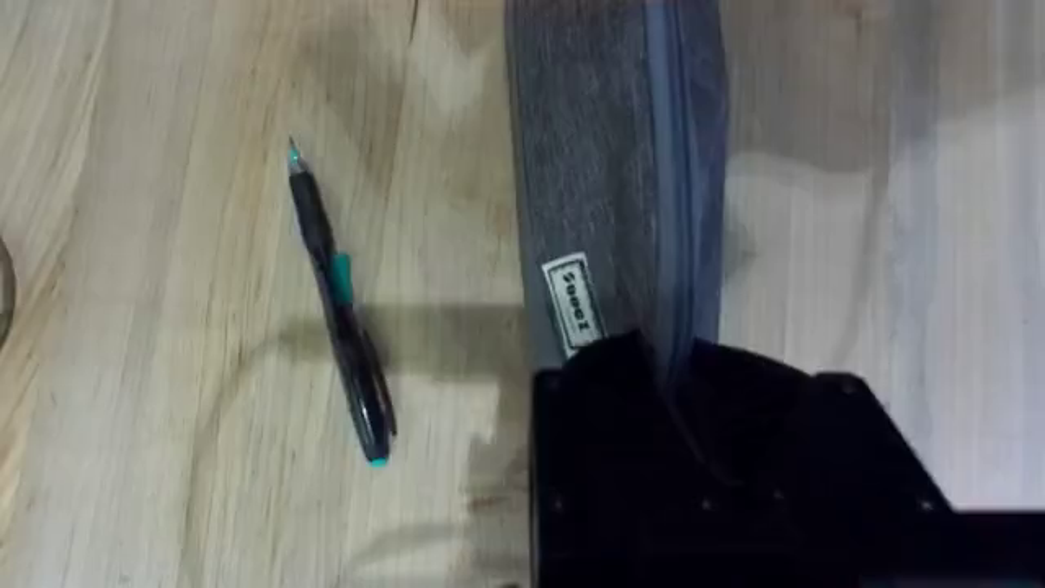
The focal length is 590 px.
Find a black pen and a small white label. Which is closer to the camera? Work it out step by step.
Black pen: pixel (332, 263), depth ≈ 25.8 cm
Small white label: pixel (567, 276), depth ≈ 20.0 cm
Comparison: 20.0 < 25.8
Closer to the camera: small white label
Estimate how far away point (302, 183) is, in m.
0.258
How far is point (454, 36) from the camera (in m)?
0.278
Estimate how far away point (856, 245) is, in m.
0.272
